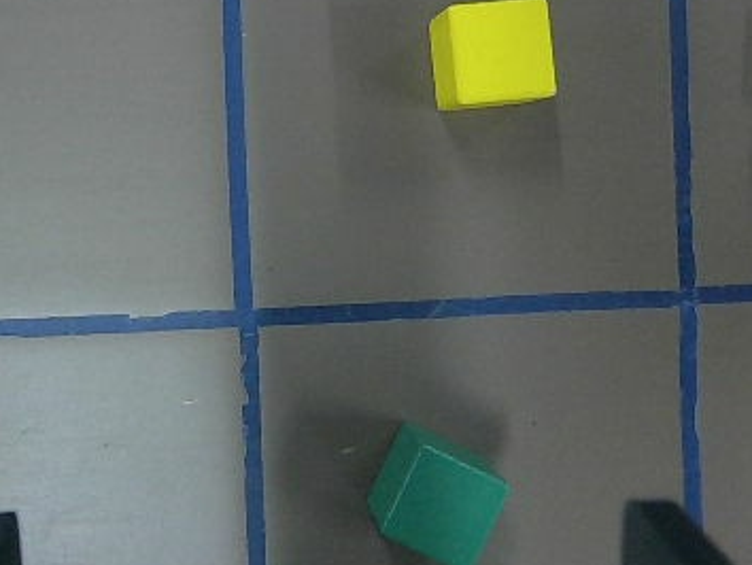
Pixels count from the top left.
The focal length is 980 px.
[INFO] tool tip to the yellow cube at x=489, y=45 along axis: 0.34 m
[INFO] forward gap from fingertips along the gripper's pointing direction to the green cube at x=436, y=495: 0.31 m
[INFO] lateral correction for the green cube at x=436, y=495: right 0.08 m
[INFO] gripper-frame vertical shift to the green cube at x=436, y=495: down 0.13 m
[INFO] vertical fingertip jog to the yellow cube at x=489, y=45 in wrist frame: up 0.08 m
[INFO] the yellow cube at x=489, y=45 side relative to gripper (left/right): right
